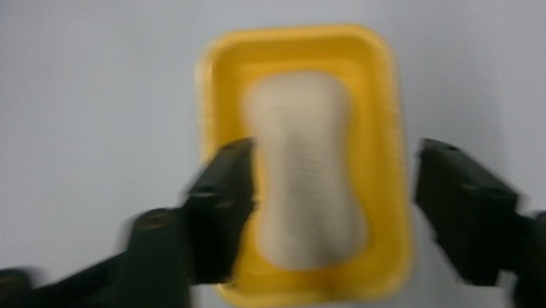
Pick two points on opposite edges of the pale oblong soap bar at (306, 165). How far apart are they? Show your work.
Actual size ~ 9.0 cm
Opposite edges: (296, 71), (317, 268)
Apparent size = sqrt((317 - 296)**2 + (268 - 71)**2) = 198 px
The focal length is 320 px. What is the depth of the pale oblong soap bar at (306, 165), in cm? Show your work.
Distance from the camera = focal length * actual size / apparent size = 320 * 9.0 / 198 = 14.5 cm
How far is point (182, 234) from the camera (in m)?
0.063
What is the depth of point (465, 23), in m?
0.194
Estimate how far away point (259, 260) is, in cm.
15.4
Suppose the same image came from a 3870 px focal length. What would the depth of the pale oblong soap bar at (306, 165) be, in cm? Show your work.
Distance from the camera = focal length * actual size / apparent size = 3870 * 9.0 / 198 = 175.9 cm
